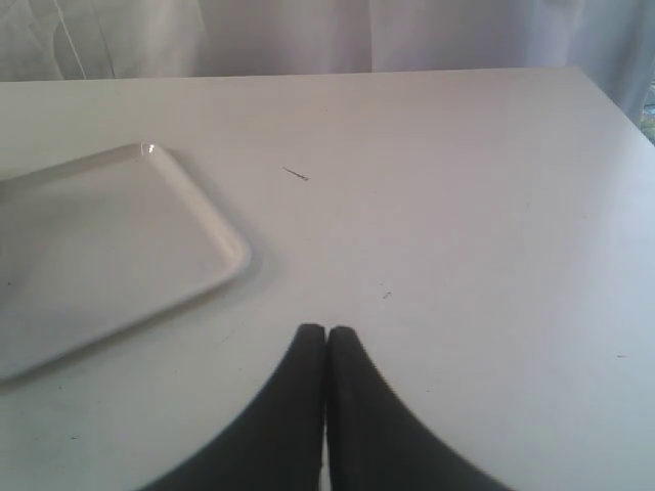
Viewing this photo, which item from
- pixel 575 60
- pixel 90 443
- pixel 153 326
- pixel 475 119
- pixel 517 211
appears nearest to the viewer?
pixel 90 443

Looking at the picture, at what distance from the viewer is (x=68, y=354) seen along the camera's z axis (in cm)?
33.8

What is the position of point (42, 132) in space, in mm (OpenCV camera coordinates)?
(-354, -114, 636)

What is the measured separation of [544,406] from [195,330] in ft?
0.723

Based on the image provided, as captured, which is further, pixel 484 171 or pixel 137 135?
pixel 137 135

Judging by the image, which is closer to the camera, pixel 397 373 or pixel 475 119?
pixel 397 373

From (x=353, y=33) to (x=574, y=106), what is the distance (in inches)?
11.90

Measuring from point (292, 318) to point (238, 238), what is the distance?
100 mm

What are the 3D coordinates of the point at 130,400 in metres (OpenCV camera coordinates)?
(-0.118, 0.106, 0.307)

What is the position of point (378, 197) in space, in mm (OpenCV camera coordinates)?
(47, -23, 451)

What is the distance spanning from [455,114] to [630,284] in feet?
0.942

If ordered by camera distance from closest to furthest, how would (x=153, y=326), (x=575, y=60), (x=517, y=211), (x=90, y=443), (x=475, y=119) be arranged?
(x=90, y=443) → (x=153, y=326) → (x=517, y=211) → (x=475, y=119) → (x=575, y=60)

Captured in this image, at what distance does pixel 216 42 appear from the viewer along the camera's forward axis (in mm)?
718

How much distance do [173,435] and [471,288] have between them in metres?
0.211

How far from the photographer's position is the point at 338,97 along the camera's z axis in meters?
0.639

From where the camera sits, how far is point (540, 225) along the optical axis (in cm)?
39.7

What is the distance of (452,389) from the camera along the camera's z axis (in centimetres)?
28.9

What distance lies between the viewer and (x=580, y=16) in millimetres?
654

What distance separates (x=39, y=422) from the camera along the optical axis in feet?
0.986

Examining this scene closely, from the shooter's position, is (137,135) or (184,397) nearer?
(184,397)

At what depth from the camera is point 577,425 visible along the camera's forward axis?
0.266 meters

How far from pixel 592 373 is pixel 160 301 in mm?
285

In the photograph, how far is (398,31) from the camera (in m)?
0.684
